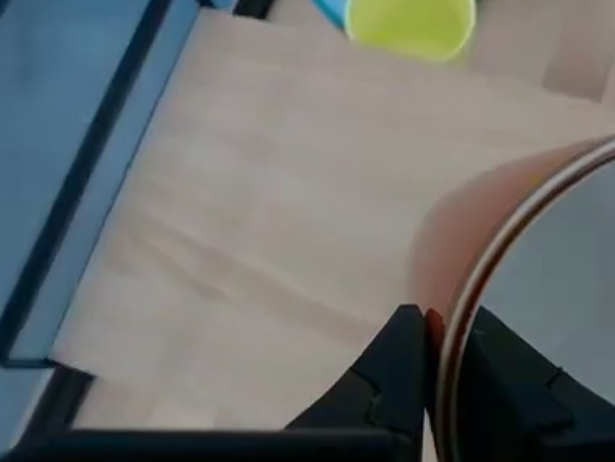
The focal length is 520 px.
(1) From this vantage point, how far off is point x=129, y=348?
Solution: About 0.259 meters from the camera.
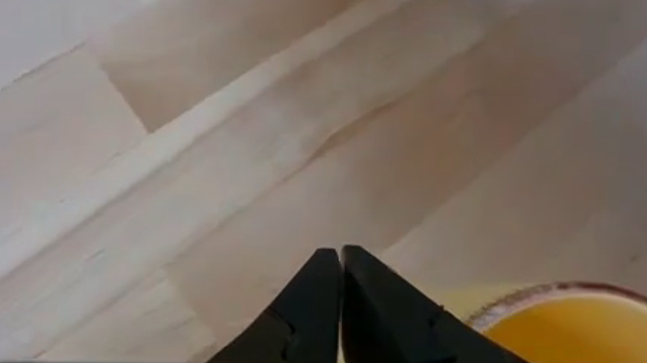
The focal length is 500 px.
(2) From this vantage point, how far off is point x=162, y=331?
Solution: About 0.181 meters from the camera.
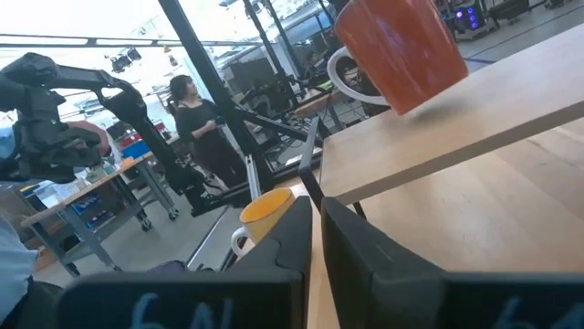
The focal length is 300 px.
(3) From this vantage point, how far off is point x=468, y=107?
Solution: About 0.282 meters from the camera.
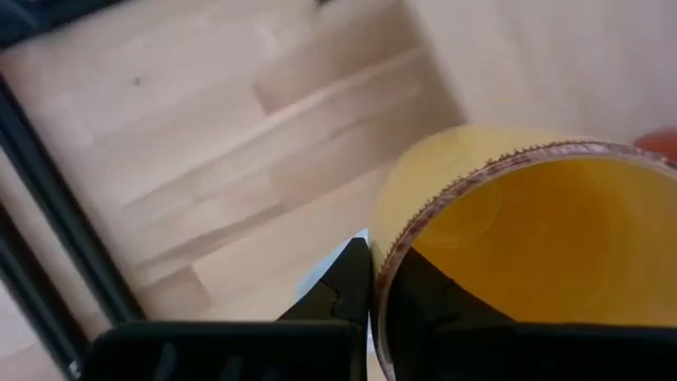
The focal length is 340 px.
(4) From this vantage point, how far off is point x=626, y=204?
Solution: About 0.105 meters from the camera.
